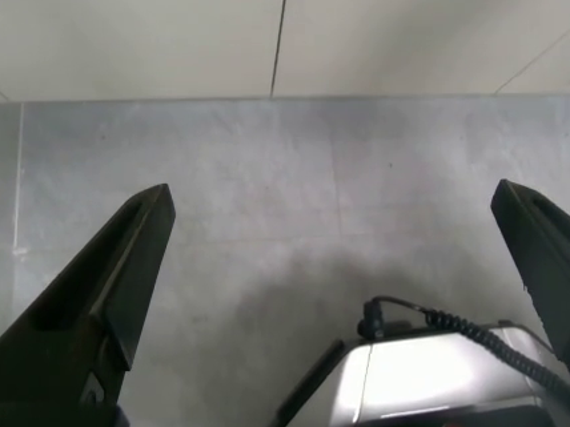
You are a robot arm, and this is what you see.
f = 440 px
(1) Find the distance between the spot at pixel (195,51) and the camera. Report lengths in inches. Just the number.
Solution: 20.2
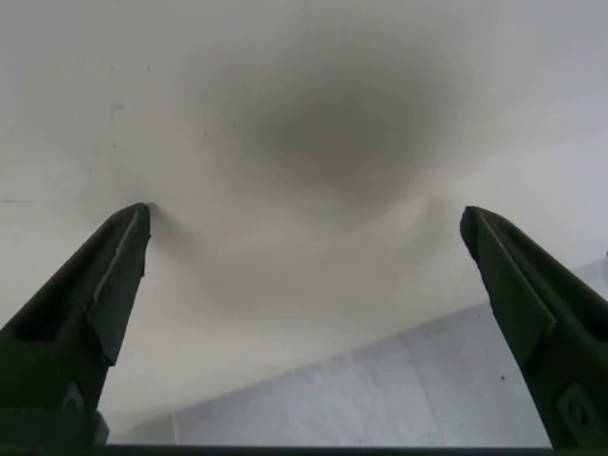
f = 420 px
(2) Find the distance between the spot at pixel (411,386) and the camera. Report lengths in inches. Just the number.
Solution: 25.6
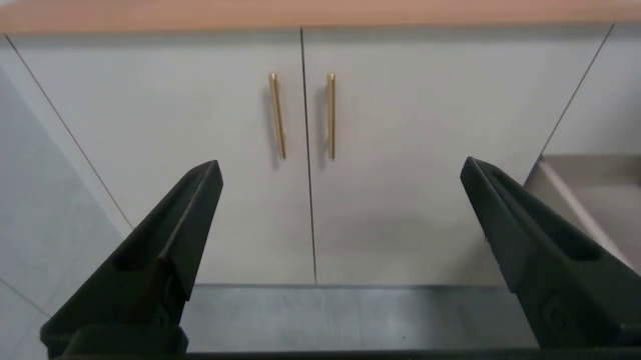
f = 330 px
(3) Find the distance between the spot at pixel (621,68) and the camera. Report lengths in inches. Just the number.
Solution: 16.9
